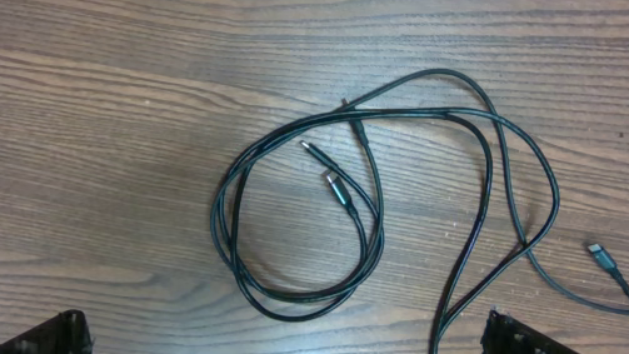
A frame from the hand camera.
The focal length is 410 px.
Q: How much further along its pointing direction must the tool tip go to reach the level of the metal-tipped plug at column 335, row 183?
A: 23.1 cm.
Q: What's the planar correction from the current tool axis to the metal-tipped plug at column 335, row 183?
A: 3.6 cm right; 7.0 cm down.
